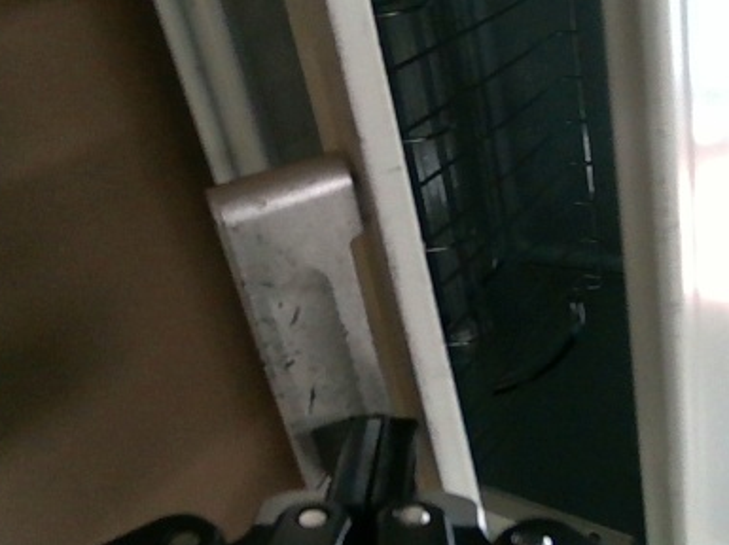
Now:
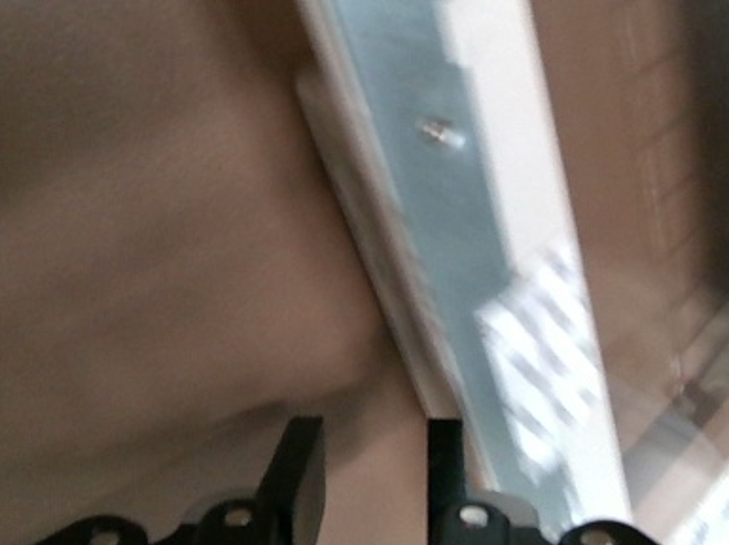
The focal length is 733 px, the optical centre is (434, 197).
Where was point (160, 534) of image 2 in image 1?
on the gripper
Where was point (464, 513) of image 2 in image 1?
on the gripper
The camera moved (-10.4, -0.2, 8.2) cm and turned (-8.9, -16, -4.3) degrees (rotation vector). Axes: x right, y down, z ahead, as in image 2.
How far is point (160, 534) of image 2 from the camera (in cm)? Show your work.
Match in image 1: it moves with the camera, so can't triangulate
Depth by eye ≈ 15.3 cm
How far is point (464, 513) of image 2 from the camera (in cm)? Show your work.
Match in image 1: it moves with the camera, so can't triangulate
Depth by eye ≈ 10.9 cm
